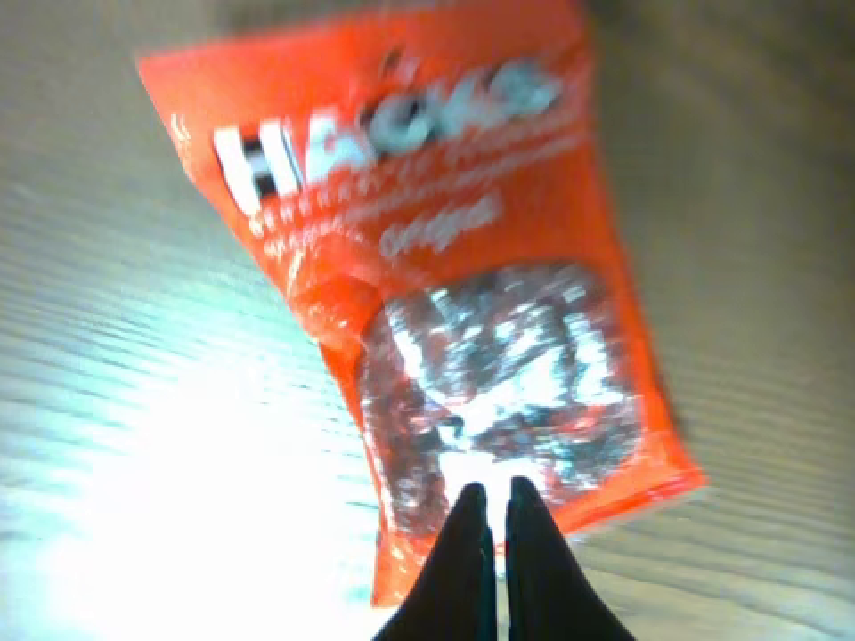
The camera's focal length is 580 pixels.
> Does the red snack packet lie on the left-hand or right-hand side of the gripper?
left
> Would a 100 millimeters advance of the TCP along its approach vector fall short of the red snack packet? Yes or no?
no
